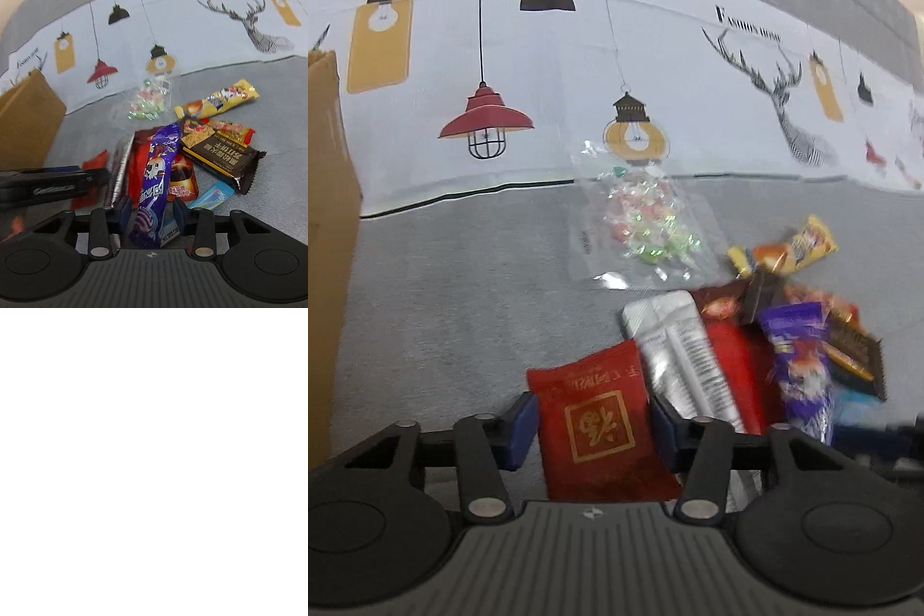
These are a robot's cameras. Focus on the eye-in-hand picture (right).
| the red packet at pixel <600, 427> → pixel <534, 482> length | 3.6 centimeters. |
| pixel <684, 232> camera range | 25.8 centimeters. |
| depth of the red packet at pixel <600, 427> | 13.8 centimeters. |
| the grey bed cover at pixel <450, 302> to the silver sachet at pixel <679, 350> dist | 12.9 centimeters. |
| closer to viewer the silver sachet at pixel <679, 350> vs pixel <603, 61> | The silver sachet at pixel <679, 350>. |
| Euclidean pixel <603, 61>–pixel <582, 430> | 33.3 centimeters. |
